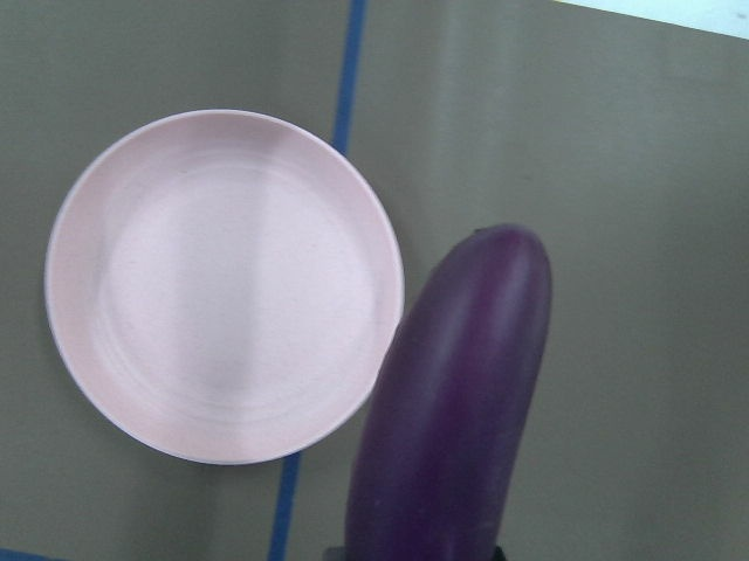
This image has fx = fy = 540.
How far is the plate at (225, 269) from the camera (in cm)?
31.2
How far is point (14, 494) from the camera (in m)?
0.327
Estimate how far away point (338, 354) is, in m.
0.329
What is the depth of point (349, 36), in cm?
34.5
